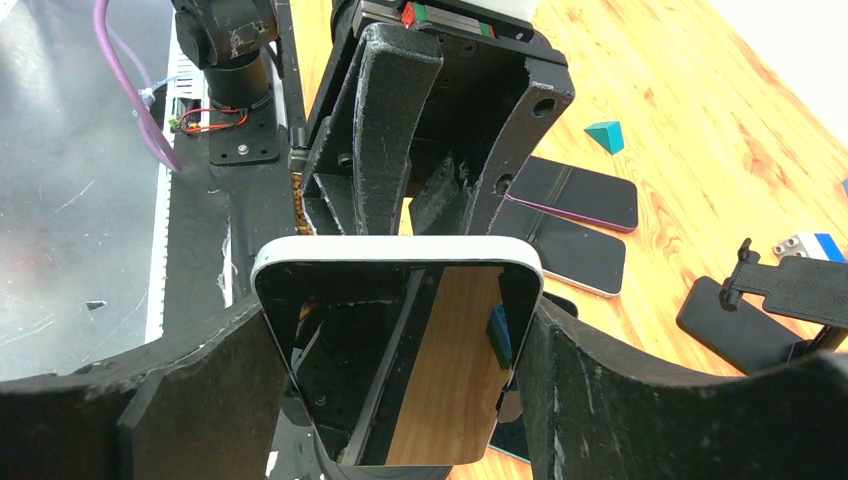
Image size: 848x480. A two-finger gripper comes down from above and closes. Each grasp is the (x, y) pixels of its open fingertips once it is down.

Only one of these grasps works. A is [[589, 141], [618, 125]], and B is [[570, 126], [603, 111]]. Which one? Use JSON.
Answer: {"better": "A", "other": "misses"}

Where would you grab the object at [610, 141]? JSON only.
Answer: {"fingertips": [[581, 139], [632, 131]]}

